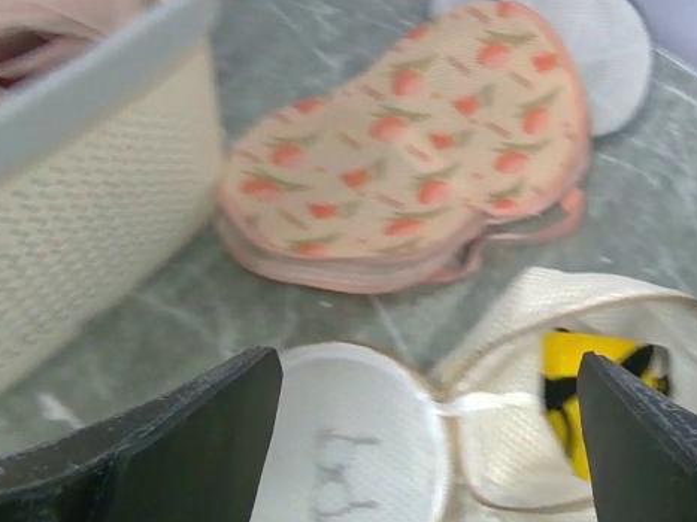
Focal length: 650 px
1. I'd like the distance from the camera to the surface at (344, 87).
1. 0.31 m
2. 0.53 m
2.
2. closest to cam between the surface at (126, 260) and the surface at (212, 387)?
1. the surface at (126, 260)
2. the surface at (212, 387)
2.
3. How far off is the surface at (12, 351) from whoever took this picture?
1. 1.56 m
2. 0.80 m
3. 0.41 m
3.
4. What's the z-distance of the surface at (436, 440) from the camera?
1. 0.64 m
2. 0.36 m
2.
